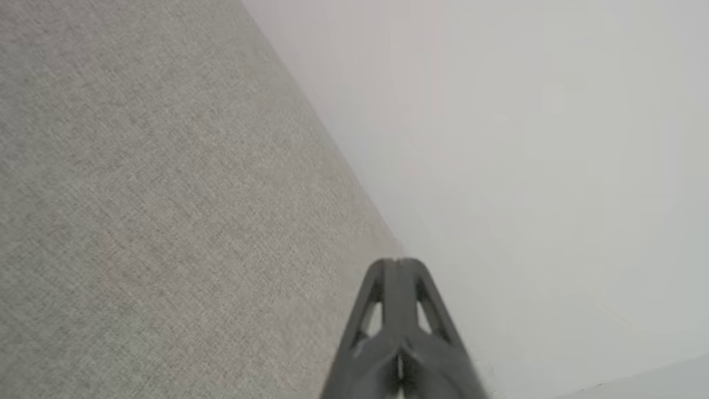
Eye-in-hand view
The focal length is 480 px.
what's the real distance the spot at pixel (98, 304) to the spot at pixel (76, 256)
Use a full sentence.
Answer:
distance from the spot at pixel (98, 304) to the spot at pixel (76, 256) is roughly 0.020 metres
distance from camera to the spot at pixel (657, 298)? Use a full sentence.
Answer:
The spot at pixel (657, 298) sits 0.700 metres from the camera.
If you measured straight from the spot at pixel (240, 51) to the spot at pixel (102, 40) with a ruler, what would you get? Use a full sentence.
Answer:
The actual distance between the spot at pixel (240, 51) and the spot at pixel (102, 40) is close to 0.122 metres.
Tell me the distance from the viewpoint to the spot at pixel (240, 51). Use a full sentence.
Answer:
The z-distance from the camera to the spot at pixel (240, 51) is 0.358 metres.
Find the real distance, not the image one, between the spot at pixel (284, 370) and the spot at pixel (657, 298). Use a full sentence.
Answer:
distance from the spot at pixel (284, 370) to the spot at pixel (657, 298) is roughly 0.684 metres
